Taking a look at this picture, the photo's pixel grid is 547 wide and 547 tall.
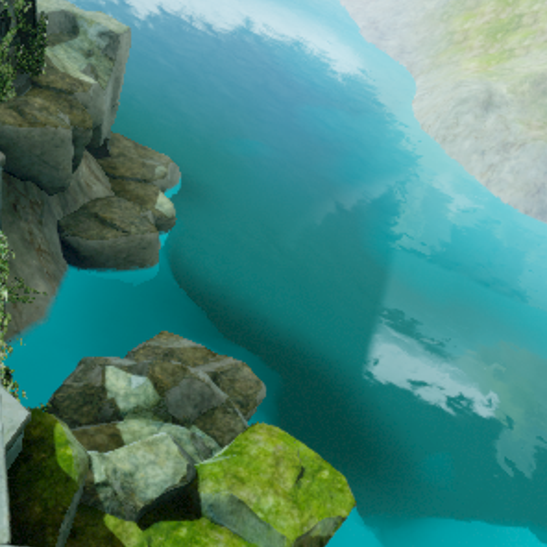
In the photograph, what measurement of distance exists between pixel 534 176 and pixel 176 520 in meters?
37.8

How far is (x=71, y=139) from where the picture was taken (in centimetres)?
2026

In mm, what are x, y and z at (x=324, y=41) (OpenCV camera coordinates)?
(5342, -22759, 63293)

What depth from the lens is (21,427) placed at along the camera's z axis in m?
11.1

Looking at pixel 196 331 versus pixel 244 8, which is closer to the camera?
pixel 196 331

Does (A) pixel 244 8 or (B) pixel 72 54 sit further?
(A) pixel 244 8

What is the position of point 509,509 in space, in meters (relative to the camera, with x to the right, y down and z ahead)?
(11.12, 11.14, 25.97)

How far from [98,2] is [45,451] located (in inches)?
2365

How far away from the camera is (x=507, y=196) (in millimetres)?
41825

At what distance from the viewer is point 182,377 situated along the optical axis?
17.2m

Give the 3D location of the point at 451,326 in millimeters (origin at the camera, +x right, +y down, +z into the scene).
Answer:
(11290, 3463, 36547)

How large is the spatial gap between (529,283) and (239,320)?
19219 millimetres

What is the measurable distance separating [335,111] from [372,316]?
23678mm

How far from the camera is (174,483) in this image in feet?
44.2

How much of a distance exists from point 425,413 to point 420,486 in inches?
297

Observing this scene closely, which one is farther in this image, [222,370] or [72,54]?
[72,54]

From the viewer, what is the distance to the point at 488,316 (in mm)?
37866

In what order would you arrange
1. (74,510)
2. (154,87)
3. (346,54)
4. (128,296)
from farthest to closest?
(346,54) > (154,87) > (128,296) > (74,510)

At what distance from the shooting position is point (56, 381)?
1895 centimetres

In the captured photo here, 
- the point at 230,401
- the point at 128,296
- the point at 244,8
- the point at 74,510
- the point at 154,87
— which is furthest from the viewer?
the point at 244,8

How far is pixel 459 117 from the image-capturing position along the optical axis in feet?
152

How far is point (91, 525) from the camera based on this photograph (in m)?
11.9

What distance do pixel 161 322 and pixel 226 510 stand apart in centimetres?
1266
